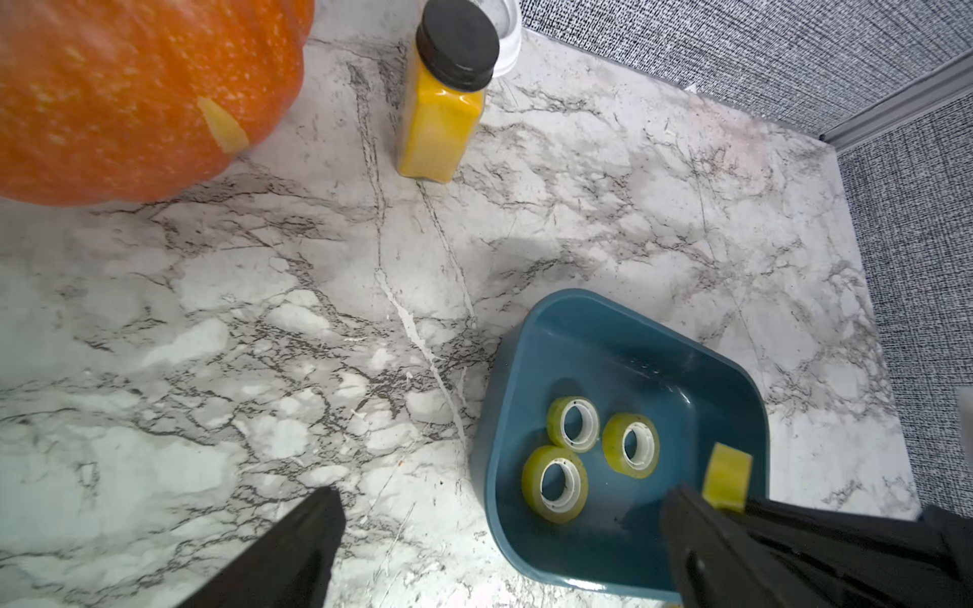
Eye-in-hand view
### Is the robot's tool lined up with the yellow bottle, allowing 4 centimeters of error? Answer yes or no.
No

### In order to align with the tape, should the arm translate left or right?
right

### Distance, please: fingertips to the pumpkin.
It measures 17.7 centimeters.

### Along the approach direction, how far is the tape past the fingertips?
Roughly 5.8 centimeters ahead of the tips.

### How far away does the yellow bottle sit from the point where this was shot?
Approximately 19.8 centimeters.

